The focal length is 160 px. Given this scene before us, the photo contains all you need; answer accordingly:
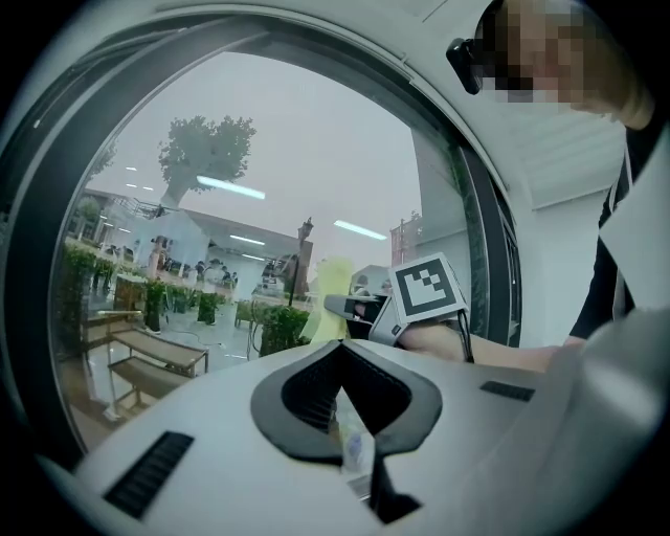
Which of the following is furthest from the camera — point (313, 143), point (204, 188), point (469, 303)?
point (469, 303)

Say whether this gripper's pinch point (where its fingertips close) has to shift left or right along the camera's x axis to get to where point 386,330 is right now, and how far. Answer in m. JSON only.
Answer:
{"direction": "right", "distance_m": 0.043}

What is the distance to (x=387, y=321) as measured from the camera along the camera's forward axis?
0.150m

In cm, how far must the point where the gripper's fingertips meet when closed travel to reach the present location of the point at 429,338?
9.1

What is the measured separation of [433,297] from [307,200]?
522 mm

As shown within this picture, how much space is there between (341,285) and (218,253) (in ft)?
1.369

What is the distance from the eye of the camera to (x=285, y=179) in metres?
0.503

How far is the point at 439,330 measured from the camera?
0.446 ft

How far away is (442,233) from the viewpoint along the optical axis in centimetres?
83.8

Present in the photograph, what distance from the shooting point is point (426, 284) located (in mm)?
140

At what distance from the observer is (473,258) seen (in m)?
0.796

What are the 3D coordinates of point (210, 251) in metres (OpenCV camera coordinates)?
(-0.384, -0.040, 0.410)

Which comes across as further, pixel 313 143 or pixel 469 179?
pixel 469 179

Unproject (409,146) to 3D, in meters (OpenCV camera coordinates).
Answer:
(0.468, -0.757, 0.810)

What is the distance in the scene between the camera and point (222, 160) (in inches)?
15.58

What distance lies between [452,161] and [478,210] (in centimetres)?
54.0

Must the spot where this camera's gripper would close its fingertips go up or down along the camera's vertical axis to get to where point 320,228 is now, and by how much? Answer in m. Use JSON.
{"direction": "up", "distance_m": 0.183}

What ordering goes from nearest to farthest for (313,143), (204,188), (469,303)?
(204,188)
(313,143)
(469,303)

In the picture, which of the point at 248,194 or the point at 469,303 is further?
the point at 469,303

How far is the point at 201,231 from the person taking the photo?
394mm

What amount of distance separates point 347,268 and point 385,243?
48.7cm

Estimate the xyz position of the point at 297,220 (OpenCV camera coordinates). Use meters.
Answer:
(-0.132, -0.154, 0.524)

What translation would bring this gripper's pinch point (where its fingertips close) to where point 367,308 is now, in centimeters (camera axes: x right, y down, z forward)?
(3.0, -0.1, 7.4)

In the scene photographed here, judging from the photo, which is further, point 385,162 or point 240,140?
point 385,162

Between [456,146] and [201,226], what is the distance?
177.9cm

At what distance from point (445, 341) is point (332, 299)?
0.147 metres

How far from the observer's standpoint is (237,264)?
0.443 meters
